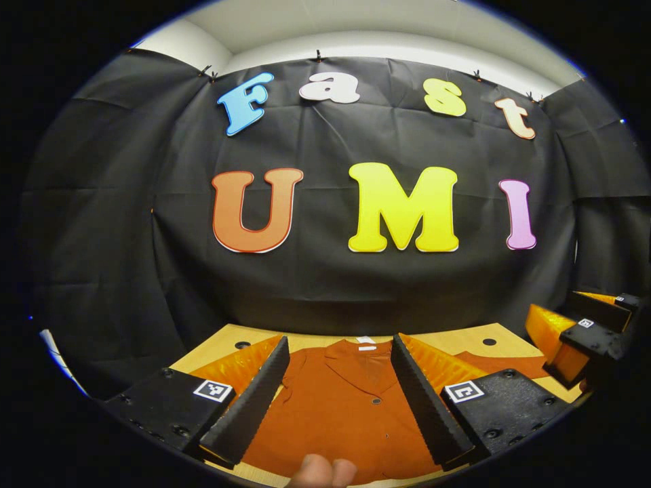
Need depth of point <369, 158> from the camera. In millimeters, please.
616 millimeters.
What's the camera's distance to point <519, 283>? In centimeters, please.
58.5 centimeters.
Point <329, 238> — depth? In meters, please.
0.626 meters.
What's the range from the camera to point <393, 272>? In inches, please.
23.7 inches.
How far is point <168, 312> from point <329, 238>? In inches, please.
28.3 inches.
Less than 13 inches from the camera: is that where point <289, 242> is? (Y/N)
N.
